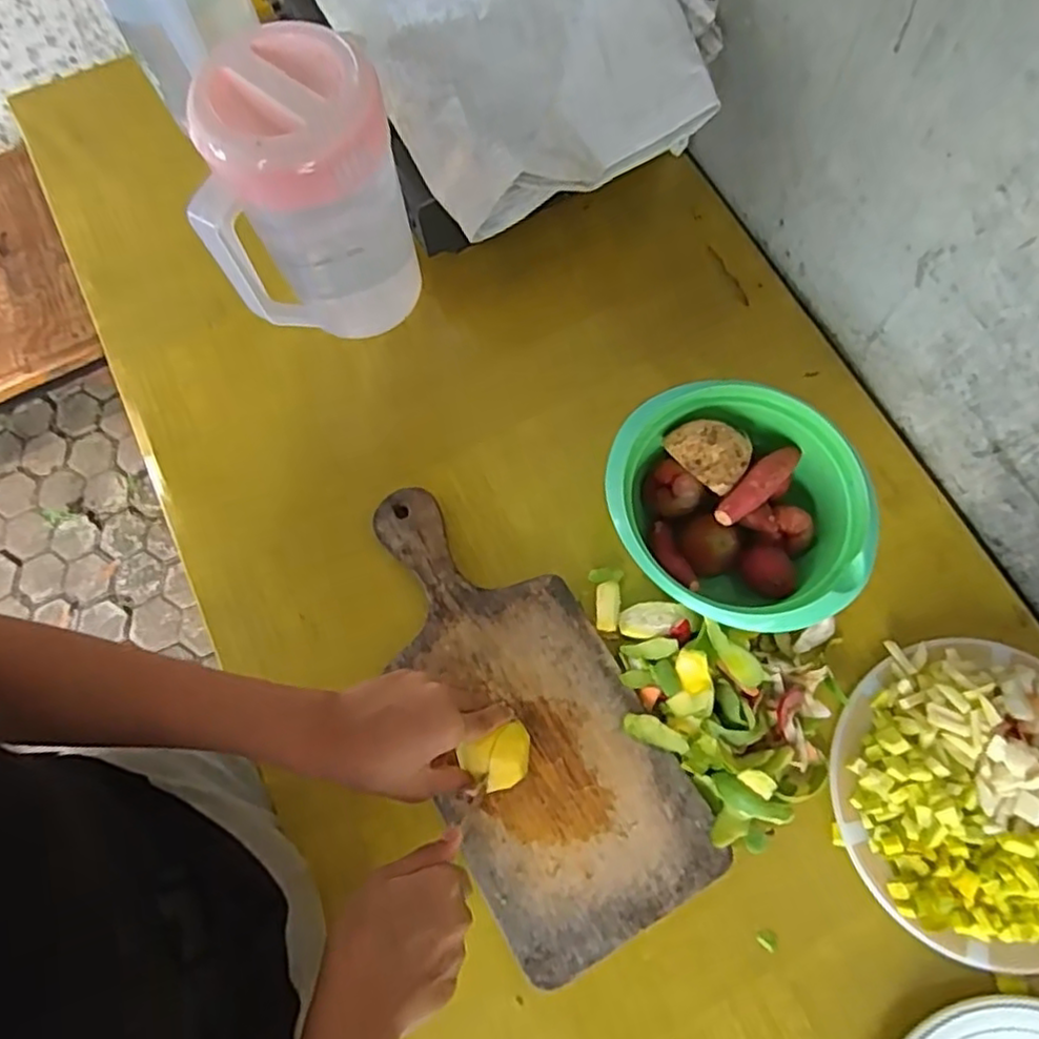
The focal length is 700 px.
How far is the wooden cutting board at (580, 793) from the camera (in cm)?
54.9
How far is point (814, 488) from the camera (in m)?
0.510
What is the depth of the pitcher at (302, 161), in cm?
55.6
